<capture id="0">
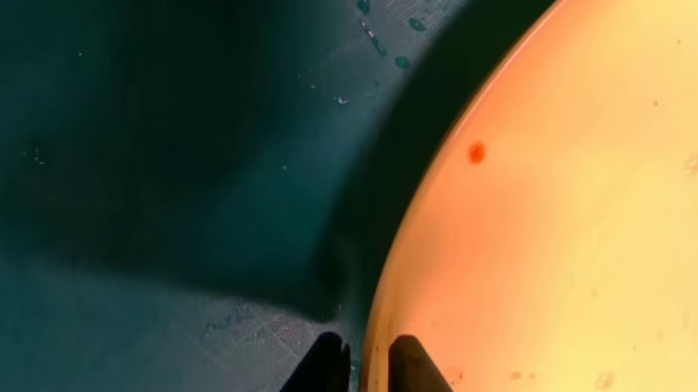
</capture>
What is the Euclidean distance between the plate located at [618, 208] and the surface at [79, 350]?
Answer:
10.9 centimetres
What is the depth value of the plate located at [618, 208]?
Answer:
9.9 centimetres
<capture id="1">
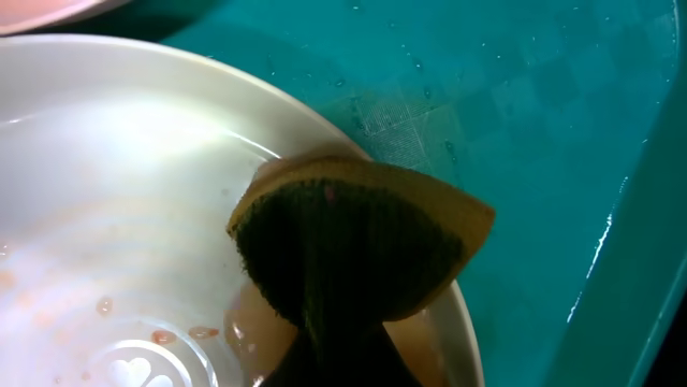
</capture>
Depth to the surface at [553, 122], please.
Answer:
10.3 centimetres
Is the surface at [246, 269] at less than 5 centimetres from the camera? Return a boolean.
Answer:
False
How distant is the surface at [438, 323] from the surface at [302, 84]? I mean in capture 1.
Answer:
7.8 centimetres
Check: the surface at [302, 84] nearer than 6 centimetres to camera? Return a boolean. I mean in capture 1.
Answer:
False
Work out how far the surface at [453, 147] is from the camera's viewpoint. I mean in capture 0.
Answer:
9.1 centimetres
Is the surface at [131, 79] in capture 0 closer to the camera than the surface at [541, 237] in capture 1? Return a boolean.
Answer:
True
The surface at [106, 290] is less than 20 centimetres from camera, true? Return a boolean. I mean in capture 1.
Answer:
True
